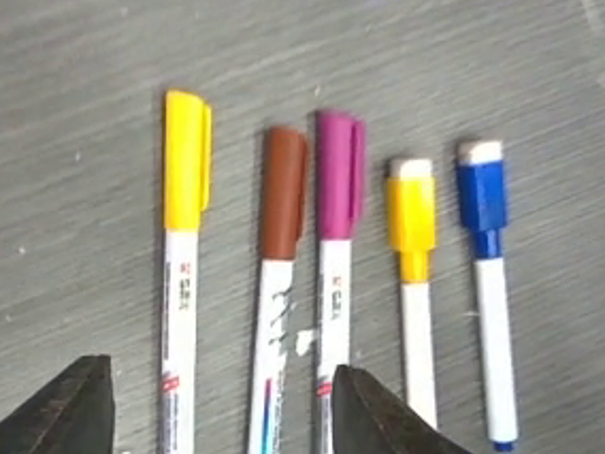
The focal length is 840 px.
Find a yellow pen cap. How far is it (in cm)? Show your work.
Pixel: (184, 109)
Opposite edges: (187, 92), (187, 229)
Size in pixels = 229 - 92 = 137 px
True size ≈ 4.1 cm
Depth = focal length · true size / size in pixels = 840 · 4.1 / 137 = 25.1 cm
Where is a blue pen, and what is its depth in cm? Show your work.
Pixel: (482, 209)
Opposite edges: (477, 141), (501, 451)
Size in pixels = √((501 - 477)² + (451 - 141)²) = 311 px
True size ≈ 11.0 cm
Depth = focal length · true size / size in pixels = 840 · 11.0 / 311 = 29.7 cm
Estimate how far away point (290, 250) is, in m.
0.27
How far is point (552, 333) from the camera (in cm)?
30.5
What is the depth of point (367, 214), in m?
0.28
